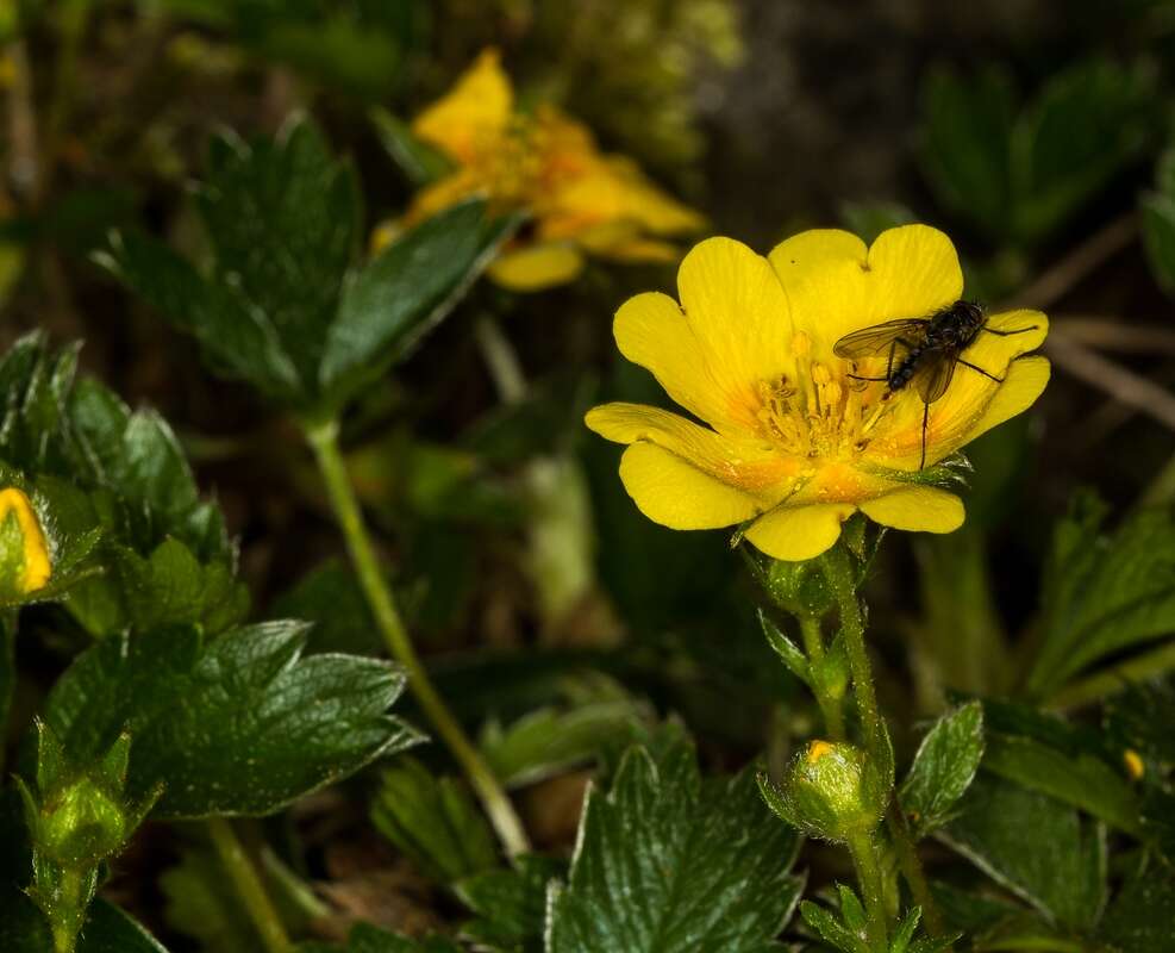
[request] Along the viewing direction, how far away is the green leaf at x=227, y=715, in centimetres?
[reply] around 10.7 cm
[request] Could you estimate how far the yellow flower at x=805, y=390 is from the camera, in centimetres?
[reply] around 11.4 cm
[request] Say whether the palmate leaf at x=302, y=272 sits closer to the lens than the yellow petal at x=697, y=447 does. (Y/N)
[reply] N
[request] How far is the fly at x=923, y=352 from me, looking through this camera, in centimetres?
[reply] around 10.9 cm
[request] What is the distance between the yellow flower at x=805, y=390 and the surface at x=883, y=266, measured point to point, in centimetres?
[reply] around 0.7 cm
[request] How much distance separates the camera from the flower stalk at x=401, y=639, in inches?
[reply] around 4.9 in
